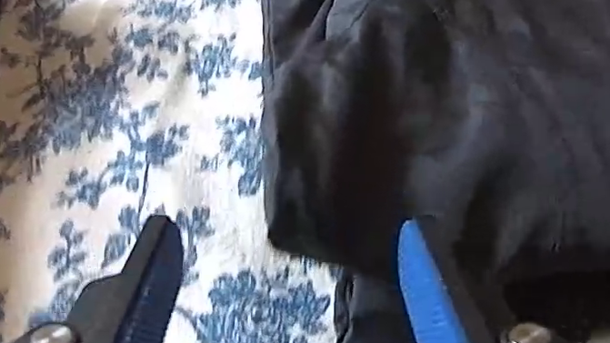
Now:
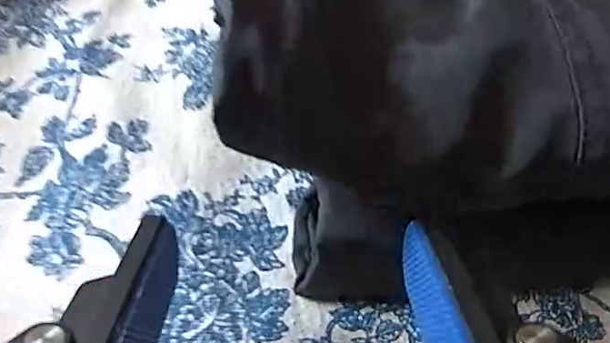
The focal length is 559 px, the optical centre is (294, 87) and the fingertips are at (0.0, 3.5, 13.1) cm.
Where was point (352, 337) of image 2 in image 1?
out of view
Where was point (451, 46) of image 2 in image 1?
[455, 160]
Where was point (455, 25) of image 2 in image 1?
[462, 139]
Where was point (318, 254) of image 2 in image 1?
[354, 320]
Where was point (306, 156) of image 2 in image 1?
[339, 255]
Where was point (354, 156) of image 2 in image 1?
[377, 254]
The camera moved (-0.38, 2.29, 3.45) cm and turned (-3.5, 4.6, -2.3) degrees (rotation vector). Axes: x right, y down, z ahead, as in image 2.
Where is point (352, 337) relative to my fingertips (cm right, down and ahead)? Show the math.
Same point in image 1: out of view, so can't triangulate
Depth by eye ~ 13.9 cm
Right of the camera ~ 1.6 cm
Down from the camera ~ 6.7 cm
From the fingertips = (right, down, depth) - fingertips = (1.6, 6.7, 13.9) - (0.0, 3.5, 13.1) = (1.6, 3.2, 0.8) cm
Would closing now pinch that exact spot? no
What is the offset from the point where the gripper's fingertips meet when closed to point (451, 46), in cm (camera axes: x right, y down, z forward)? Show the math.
Same point in image 1: (455, 160)
Lens distortion: small
Corrected for the turn = (455, 160) rotated by (3.5, -4.6, 2.3) degrees = (404, 130)
Shift in y = 130 - 46 = 84 px
Pixels from centre = 130 - 87 = 43 px
Depth = (focal length * move down - pixels from centre * move ahead) / shift = (559 * 2.29 - 43 * 3.45) / 84 = (1280.11 - 148.35) / 84 = 1131.76 / 84 = 13.5 cm
Right of the camera = (x - centre x) * depth / focal length = (451 - 294) * 13.5 / 559 = 3.8 cm
Down from the camera = (y - centre y) * depth / focal length = (46 - 87) * 13.5 / 559 = -1.0 cm
From the fingertips = (right, down, depth) - fingertips = (3.8, -1.0, 13.5) - (0.0, 3.5, 13.1) = (3.8, -4.5, 0.4) cm
Would closing now pinch that exact spot? no
